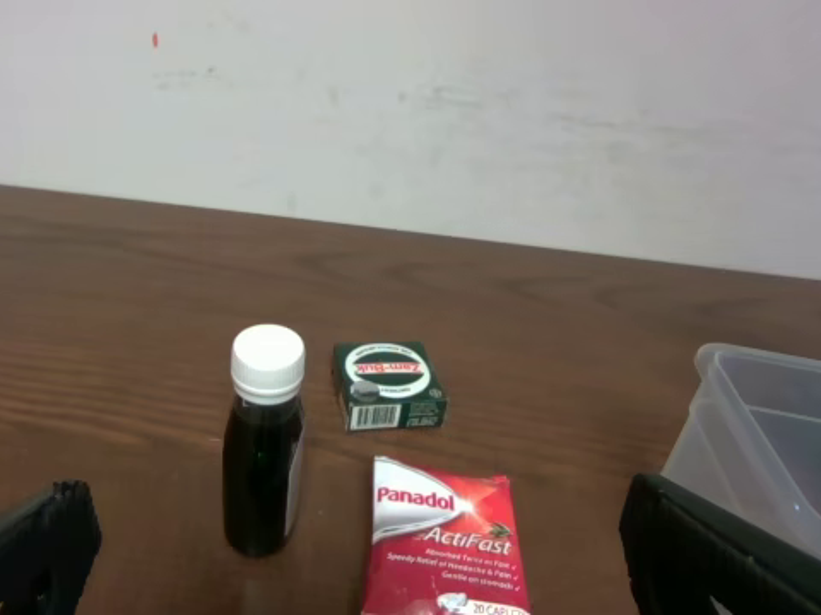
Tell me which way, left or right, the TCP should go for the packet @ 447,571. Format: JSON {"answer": "right"}
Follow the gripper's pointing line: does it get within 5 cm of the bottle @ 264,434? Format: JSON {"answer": false}
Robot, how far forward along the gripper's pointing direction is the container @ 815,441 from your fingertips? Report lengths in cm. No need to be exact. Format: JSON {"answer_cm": 18}
